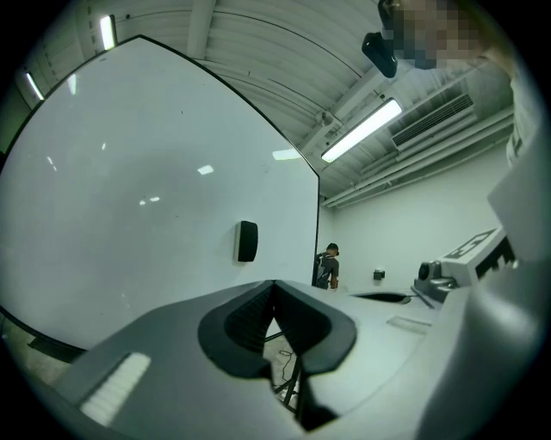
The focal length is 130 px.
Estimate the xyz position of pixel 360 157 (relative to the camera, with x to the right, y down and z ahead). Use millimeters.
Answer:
(1300, -948, 1671)

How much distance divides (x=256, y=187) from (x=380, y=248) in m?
2.28

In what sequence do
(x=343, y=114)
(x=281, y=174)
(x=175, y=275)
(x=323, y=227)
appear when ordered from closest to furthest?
(x=175, y=275), (x=281, y=174), (x=343, y=114), (x=323, y=227)

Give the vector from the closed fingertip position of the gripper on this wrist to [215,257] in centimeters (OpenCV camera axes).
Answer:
(-14.8, 3.6, 17.4)

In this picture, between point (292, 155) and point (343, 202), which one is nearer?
point (292, 155)

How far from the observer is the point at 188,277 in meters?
0.23

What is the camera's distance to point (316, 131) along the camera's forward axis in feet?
4.40

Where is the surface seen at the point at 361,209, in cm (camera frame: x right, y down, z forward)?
(168.3, -20.0, 227.4)

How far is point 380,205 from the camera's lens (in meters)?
1.93

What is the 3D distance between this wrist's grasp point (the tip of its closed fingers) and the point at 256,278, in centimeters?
28.5

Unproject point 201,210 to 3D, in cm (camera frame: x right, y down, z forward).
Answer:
(-16.7, -1.9, 27.0)

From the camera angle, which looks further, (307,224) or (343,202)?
(343,202)

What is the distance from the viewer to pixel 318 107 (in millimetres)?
1002

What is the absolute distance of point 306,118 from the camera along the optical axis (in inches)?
52.93

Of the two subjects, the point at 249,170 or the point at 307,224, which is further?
the point at 307,224

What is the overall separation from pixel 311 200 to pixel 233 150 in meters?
0.45

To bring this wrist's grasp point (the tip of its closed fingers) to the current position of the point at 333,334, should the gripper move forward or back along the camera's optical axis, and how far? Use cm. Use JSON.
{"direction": "back", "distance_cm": 6.6}

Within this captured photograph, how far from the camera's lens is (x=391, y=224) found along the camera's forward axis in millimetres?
1691

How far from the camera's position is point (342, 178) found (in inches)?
87.46

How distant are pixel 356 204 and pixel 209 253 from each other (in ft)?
9.21

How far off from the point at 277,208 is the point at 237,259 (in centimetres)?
22.8

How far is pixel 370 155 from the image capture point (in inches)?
61.70

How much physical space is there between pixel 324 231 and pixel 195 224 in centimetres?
260.6

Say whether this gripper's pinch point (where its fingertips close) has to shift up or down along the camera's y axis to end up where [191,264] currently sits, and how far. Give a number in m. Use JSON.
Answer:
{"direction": "down", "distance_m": 0.043}

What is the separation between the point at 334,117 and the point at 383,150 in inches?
40.39

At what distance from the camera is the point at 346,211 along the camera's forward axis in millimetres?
2553

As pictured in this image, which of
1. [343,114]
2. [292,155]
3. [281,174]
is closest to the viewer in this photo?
[281,174]
